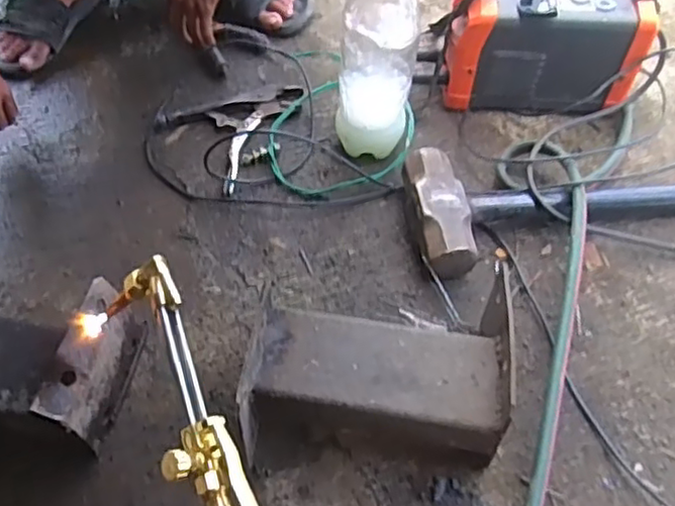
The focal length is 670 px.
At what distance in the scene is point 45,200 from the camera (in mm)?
883

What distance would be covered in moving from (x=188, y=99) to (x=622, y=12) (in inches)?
23.30

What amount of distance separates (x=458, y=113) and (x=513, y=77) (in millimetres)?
91

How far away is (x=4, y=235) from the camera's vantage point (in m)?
0.853

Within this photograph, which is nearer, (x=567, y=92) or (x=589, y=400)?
(x=589, y=400)

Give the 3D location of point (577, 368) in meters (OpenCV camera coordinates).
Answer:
(0.257, 0.123, 0.752)

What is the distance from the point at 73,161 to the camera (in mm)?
922

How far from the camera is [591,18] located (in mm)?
834

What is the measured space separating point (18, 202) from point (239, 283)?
0.337 m

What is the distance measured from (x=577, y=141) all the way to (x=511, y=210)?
0.202m

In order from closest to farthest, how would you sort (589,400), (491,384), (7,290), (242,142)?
(491,384)
(589,400)
(7,290)
(242,142)

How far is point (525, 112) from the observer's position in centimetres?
96.0

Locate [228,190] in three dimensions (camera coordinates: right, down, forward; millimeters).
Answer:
(-146, -84, 883)

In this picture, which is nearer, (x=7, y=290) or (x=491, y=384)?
(x=491, y=384)

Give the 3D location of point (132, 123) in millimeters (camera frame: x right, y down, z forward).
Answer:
(-299, -189, 957)

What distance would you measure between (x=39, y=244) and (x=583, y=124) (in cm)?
74.8

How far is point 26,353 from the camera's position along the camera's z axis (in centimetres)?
66.2

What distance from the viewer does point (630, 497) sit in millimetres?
668

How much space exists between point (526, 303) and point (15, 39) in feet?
2.797

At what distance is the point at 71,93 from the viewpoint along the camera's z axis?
0.997 metres

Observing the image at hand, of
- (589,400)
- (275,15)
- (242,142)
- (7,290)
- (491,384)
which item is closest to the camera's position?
(491,384)

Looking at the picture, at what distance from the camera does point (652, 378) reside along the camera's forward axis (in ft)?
2.443

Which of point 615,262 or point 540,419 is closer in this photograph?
point 540,419
